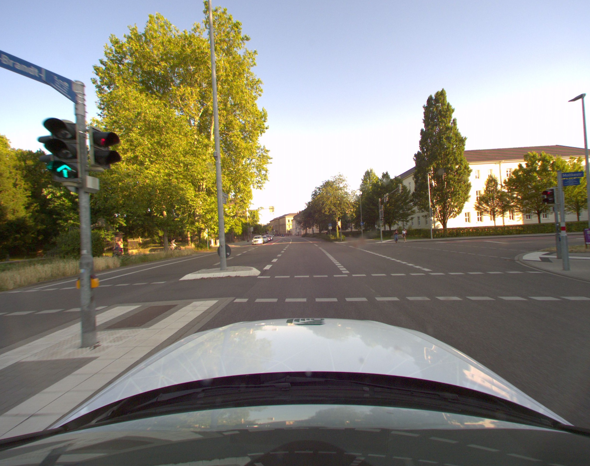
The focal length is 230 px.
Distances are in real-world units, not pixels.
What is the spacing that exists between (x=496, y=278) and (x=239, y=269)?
28.5ft

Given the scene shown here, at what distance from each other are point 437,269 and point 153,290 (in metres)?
9.95

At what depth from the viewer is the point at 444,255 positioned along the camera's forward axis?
13158 millimetres

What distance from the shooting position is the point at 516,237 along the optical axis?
23.7m

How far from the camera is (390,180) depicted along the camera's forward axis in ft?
130

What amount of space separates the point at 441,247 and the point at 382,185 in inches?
913

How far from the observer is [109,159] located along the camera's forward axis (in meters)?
3.62

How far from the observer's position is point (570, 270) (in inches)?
305

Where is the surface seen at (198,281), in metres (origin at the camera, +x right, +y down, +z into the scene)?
(-3.37, 1.69, 8.33)

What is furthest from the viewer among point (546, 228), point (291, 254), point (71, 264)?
point (546, 228)

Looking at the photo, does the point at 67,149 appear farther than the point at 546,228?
No

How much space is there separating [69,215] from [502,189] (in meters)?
65.4

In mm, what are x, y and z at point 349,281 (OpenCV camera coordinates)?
(1700, 1481, 7214)

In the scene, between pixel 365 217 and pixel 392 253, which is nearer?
pixel 392 253

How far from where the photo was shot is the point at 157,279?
9.34 meters

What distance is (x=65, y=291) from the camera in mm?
8096

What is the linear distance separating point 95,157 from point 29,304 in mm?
5974

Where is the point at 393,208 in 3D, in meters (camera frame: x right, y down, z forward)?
(15.67, -3.87, 36.36)

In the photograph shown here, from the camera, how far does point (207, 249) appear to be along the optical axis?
30738 mm

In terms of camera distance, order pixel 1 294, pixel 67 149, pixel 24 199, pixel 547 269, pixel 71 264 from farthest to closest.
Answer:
pixel 24 199
pixel 71 264
pixel 1 294
pixel 547 269
pixel 67 149

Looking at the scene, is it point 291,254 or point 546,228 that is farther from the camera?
point 546,228

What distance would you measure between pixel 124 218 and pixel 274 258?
36557 millimetres

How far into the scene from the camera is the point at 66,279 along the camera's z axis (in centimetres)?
1130
